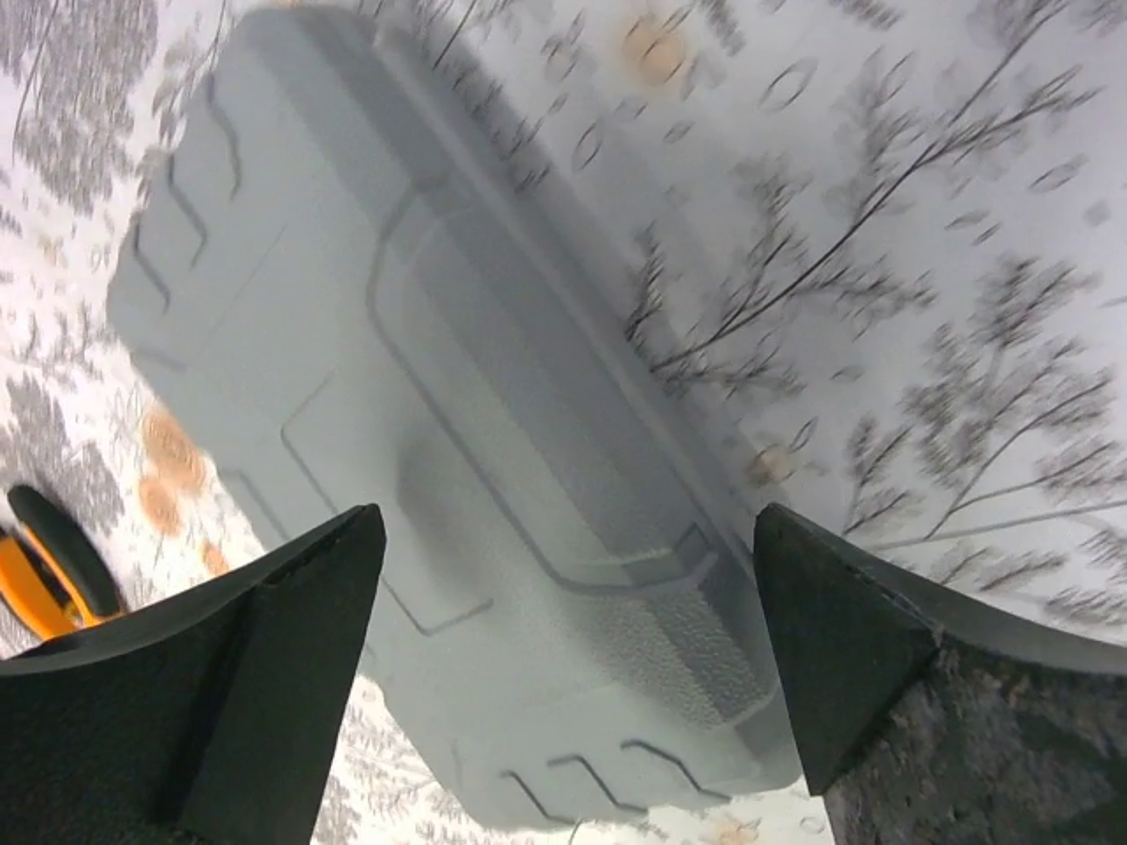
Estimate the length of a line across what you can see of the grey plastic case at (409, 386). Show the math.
True size ≈ 19.5 cm
Edge pixels: (197, 91), (711, 804)
Apparent size = √((711 - 197)² + (804 - 91)²) = 879 px
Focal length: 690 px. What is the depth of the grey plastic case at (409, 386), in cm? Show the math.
Distance = focal length × true size / apparent size = 690 × 19.5 / 879 = 15.3 cm
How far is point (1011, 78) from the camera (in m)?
0.119
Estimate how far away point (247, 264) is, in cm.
16.0
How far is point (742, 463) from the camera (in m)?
0.170
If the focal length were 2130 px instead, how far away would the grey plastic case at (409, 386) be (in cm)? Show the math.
Distance = focal length × true size / apparent size = 2130 × 19.5 / 879 = 47.3 cm
